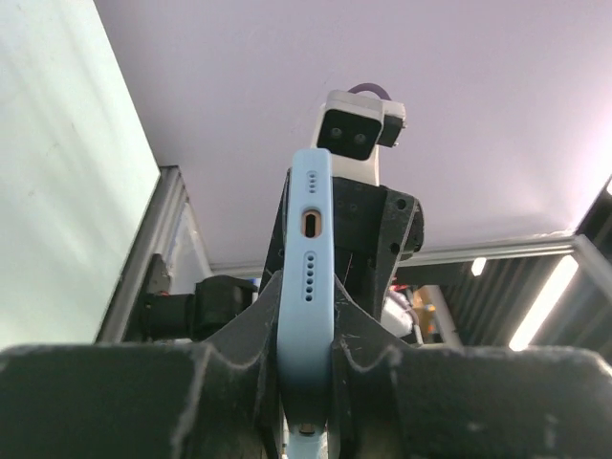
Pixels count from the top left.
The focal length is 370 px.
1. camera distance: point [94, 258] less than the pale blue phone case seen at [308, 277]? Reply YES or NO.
NO.
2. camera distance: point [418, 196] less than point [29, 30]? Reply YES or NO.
NO.
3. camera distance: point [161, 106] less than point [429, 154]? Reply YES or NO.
YES.
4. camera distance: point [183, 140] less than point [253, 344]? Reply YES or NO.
NO.
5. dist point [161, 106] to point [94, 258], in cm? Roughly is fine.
32 cm.
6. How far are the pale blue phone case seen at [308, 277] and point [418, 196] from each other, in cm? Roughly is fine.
76 cm.
